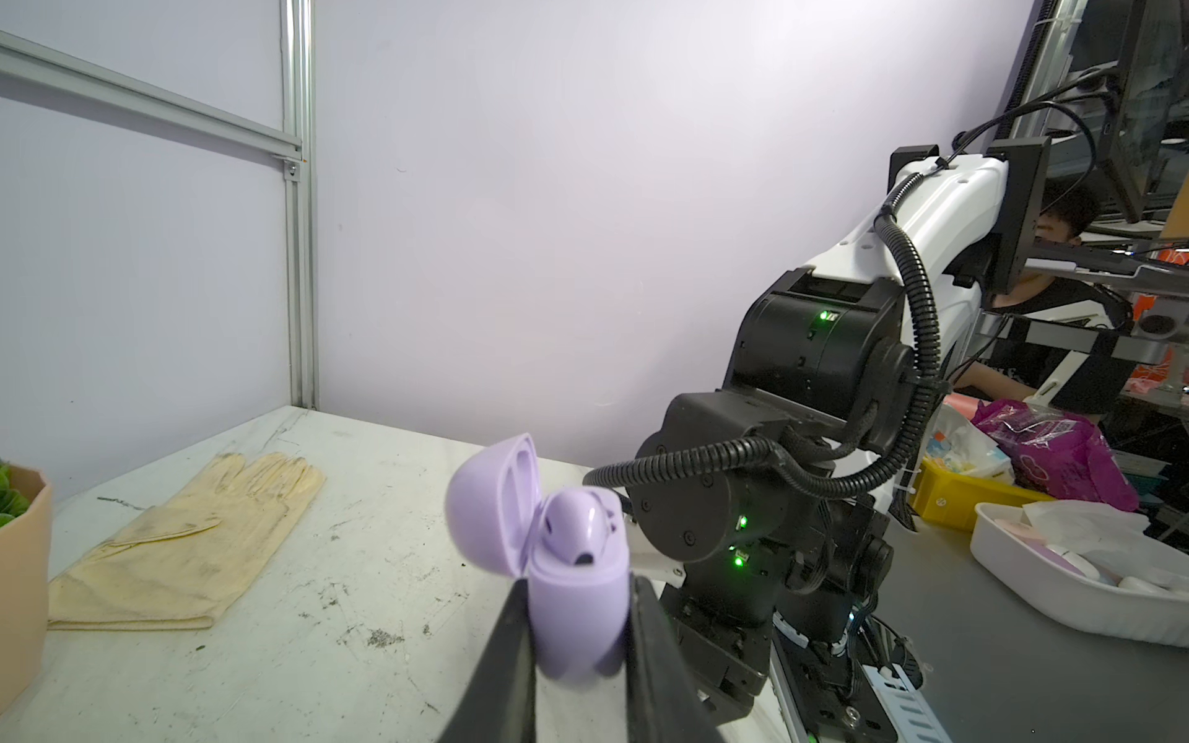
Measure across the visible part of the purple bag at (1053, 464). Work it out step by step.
Real span: about 11.1 cm
Edge pixels: (1047, 493), (1066, 413)
Span in pixels = sqrt((1066 - 1047)^2 + (493 - 413)^2) = 82 px
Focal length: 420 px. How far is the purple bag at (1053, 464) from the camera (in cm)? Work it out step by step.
Distance = focal length * real span / span in pixels = 420 * 11.1 / 82 = 56.9 cm
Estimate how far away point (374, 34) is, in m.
0.620
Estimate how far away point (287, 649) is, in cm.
32.0
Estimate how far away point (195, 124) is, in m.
0.496
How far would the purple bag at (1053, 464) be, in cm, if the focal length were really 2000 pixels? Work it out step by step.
Distance = focal length * real span / span in pixels = 2000 * 11.1 / 82 = 270.7 cm
